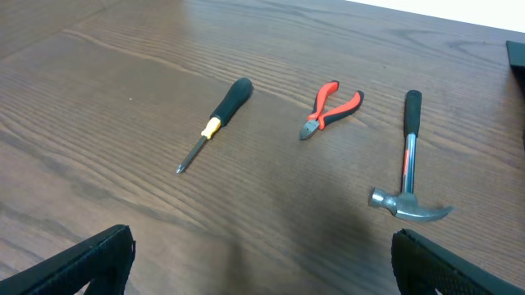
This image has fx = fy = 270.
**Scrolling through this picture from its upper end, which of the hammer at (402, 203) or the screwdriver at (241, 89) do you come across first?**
the screwdriver

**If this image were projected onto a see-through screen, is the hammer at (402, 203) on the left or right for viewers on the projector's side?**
right

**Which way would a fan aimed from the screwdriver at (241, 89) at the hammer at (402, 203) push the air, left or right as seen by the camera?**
right

